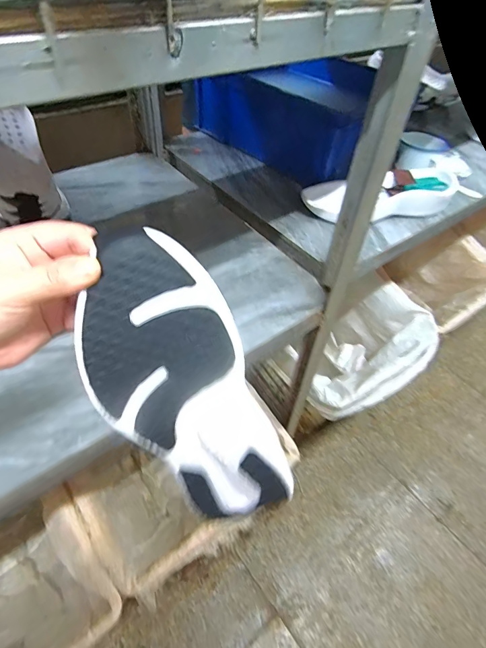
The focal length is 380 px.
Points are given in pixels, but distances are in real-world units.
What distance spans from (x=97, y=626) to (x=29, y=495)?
440 mm

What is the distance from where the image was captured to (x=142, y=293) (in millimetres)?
239

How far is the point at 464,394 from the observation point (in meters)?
1.735

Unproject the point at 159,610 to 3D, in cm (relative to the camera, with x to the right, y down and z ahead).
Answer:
(-24.3, 83.0, 109.1)

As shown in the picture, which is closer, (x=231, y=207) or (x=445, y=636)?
(x=231, y=207)

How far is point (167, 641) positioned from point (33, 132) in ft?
4.277

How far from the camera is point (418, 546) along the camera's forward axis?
1305 millimetres

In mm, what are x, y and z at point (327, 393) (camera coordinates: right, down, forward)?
(231, 189, 1029)

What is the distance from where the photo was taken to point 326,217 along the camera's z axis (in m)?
0.771

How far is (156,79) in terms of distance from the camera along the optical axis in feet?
0.746

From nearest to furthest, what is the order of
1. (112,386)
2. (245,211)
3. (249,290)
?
(112,386) < (249,290) < (245,211)

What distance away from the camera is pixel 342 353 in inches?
52.21

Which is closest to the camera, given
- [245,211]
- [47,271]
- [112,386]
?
[47,271]

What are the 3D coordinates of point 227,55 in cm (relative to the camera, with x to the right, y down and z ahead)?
(-1.0, -17.8, 25.0)

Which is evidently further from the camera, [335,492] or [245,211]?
[335,492]

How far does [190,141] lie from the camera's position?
3.298 feet

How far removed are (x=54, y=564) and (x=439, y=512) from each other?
125.8cm

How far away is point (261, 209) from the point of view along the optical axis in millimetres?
796

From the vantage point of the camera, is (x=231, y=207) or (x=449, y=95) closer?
(x=231, y=207)

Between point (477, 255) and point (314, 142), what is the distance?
99.7 centimetres

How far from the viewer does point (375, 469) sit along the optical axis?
1.423 metres

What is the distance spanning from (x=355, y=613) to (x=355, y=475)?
44.0cm

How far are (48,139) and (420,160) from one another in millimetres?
1320
